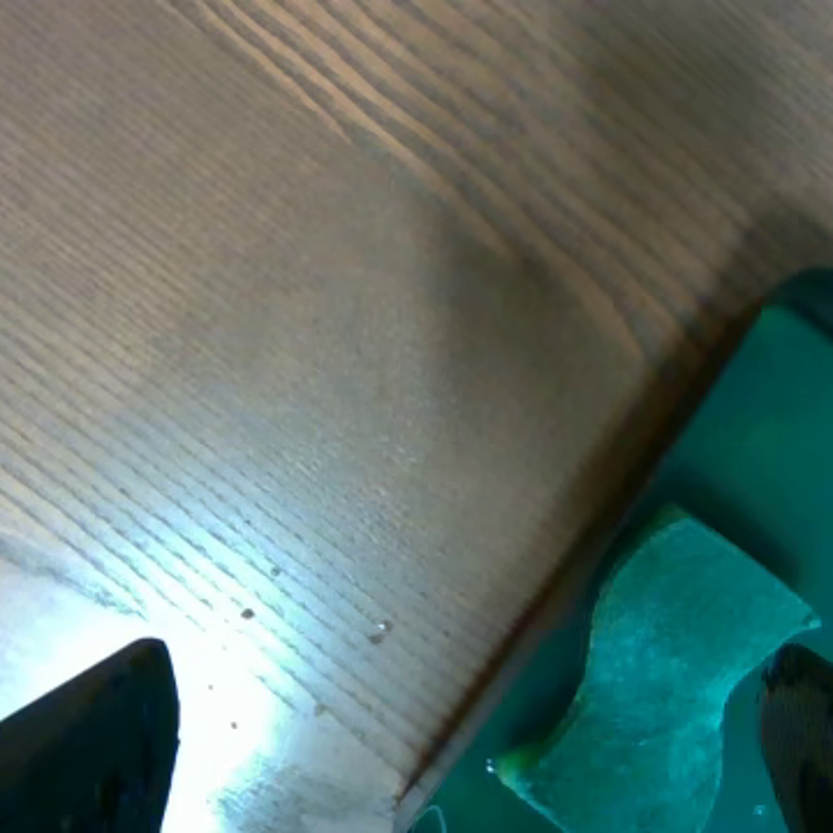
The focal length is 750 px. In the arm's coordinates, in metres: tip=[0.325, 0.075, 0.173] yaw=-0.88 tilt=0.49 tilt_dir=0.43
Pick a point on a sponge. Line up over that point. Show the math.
Sponge: pixel (699, 614)
Spot straight below the gripper: (396, 518)
Gap right in the picture ≈ 0.104 m
Gap up in the picture ≈ -0.030 m
Picture right, in the arm's axes = (cos(yaw), sin(yaw)) = (cos(-0.88), sin(-0.88)) = (0.637, -0.771)
Picture up, in the arm's axes = (-sin(yaw), cos(yaw)) = (0.771, 0.637)
Move = gap right · picture right + gap up · picture up = 0.104 · (0.637, -0.771) + (-0.030) · (0.771, 0.637) = (0.043, -0.099) m
New position = tip + move = (0.325, 0.075) + (0.043, -0.099) = (0.368, -0.024) m
Distance to move = √(0.043² + (-0.099)²) = 0.108 m
Lined up before moving (within 0.02 m)? 0.108 ≥ 0.02, so no
